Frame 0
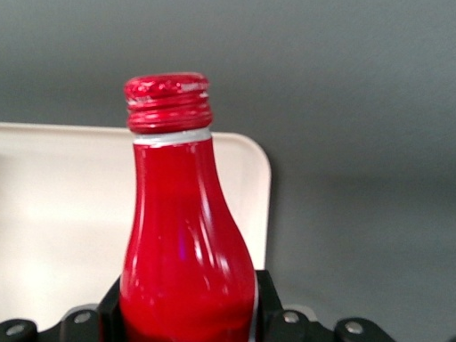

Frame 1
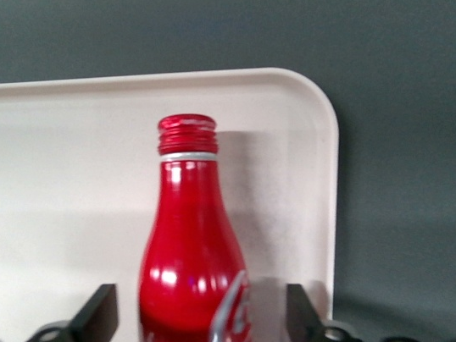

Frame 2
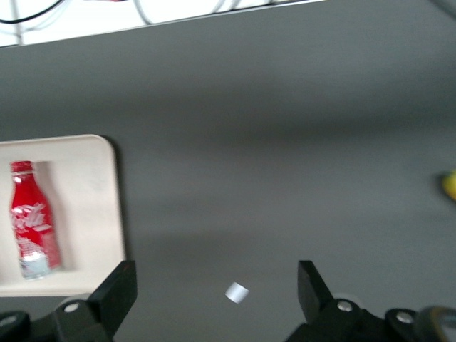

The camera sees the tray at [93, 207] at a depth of 45.4 centimetres.
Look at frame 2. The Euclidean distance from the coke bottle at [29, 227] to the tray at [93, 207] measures 9.3 centimetres.
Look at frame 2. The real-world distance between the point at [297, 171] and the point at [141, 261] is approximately 29.3 centimetres.
